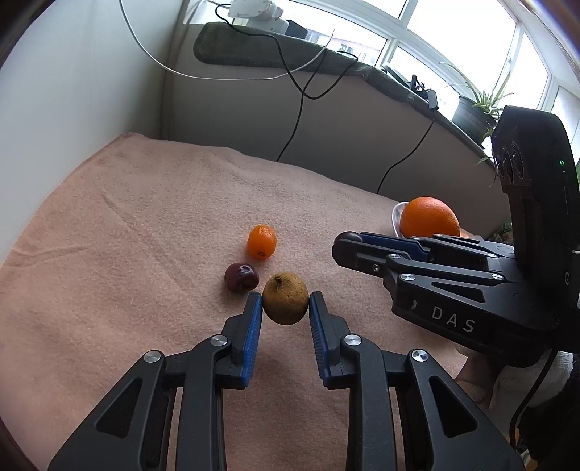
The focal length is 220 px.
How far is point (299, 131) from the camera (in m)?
0.389
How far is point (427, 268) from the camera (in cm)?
9.2
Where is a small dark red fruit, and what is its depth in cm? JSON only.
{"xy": [240, 277], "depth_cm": 14.6}
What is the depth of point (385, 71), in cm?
56.4
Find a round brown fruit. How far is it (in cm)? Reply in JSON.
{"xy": [285, 296], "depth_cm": 11.3}
